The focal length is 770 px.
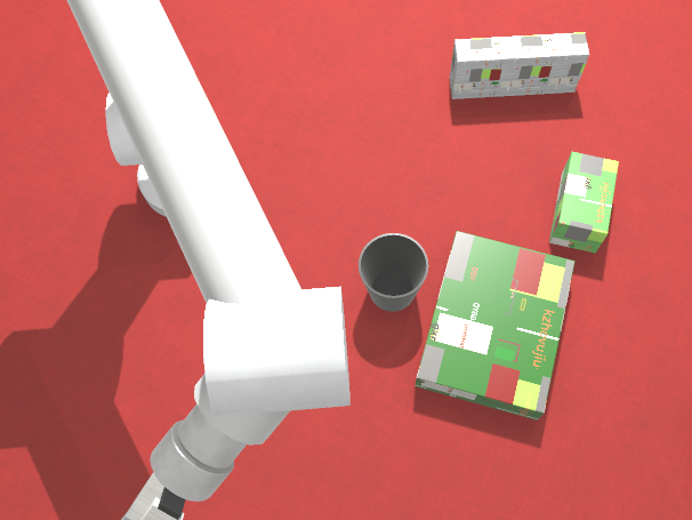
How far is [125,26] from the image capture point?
0.682 metres

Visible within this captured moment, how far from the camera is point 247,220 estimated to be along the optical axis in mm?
641

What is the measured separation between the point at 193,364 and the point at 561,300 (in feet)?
1.665

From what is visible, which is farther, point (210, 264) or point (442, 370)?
point (442, 370)

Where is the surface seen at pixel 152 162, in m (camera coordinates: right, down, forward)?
(-0.164, -0.082, 0.662)

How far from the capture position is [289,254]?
1.121 meters

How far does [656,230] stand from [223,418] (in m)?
0.759

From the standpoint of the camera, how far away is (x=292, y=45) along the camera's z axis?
1.264 m

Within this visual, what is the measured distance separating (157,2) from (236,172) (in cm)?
18.4

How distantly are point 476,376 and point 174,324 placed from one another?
0.425 m

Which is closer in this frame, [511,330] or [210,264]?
[210,264]

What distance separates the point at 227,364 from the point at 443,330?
18.76 inches

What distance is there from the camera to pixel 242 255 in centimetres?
62.6

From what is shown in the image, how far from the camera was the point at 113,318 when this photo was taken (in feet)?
3.590

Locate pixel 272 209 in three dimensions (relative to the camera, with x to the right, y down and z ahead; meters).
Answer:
(-0.109, -0.074, 1.150)

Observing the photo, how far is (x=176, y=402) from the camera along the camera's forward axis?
1.044m

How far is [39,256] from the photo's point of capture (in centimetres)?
113.6

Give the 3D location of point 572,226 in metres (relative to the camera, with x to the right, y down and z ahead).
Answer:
(0.312, -0.046, 1.048)

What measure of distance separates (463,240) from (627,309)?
9.92 inches

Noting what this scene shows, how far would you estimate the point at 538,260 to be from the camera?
41.33 inches
